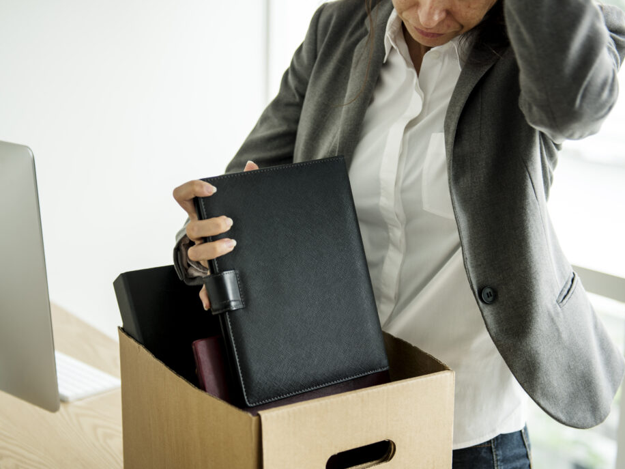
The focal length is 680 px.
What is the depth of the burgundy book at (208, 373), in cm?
82.5
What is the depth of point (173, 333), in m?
0.969
